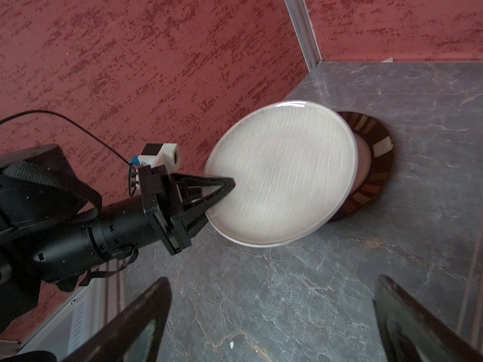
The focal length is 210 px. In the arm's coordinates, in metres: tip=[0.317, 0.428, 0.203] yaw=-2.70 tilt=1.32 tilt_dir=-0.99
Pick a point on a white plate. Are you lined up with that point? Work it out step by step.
White plate: pixel (286, 153)
Going straight down, the gripper lands at: (354, 354)
Offset right in the picture ≈ -0.013 m
Offset up in the picture ≈ 0.190 m
Picture right, in the arm's axes = (cos(yaw), sin(yaw)) = (cos(-2.70), sin(-2.70)) = (-0.904, -0.427)
Picture up, in the arm's axes = (-sin(yaw), cos(yaw)) = (0.427, -0.904)
Move = offset right × picture right + offset up × picture up = -0.013 × (-0.904, -0.427) + 0.190 × (0.427, -0.904) = (0.093, -0.166) m
Target = tip + move = (0.317, 0.428) + (0.093, -0.166) = (0.410, 0.262) m
Distance to move = √(0.093² + (-0.166)²) = 0.190 m
Lined up (within 0.02 m)? 0.190 ≥ 0.02, so no
